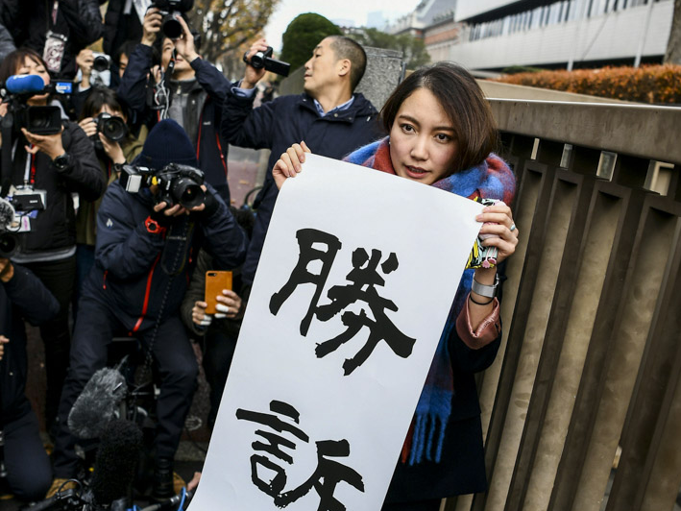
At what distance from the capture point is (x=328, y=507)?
1599 millimetres

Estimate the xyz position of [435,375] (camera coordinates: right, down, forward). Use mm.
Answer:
(250, 318, 1724)

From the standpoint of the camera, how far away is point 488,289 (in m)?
1.54

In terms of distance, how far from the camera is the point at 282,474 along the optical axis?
1.68 metres

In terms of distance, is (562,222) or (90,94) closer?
(562,222)

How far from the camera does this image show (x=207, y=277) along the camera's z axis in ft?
10.3

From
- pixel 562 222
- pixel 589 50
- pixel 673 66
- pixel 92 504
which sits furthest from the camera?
pixel 589 50

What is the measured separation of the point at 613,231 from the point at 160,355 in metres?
2.45

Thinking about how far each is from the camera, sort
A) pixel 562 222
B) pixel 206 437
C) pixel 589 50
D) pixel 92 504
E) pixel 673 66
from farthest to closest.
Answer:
pixel 589 50 > pixel 673 66 > pixel 206 437 > pixel 92 504 > pixel 562 222

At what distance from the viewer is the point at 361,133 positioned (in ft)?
11.2

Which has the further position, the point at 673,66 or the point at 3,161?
the point at 673,66

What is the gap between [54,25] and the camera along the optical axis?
459cm

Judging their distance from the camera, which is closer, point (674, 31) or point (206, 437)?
point (206, 437)

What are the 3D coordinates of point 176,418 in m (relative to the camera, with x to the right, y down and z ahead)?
(-0.85, 0.84, 3.27)

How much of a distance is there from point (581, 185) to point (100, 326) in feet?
8.42

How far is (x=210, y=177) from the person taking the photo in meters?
4.17

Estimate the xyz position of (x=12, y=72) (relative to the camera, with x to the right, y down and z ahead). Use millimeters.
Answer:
(-1880, -1049, 3667)

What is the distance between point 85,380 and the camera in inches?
125

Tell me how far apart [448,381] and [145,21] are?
3.25 m

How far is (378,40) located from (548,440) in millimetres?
35230

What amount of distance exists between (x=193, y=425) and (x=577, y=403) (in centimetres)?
307

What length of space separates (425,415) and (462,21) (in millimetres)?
48275

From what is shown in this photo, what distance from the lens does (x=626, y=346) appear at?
1.40m
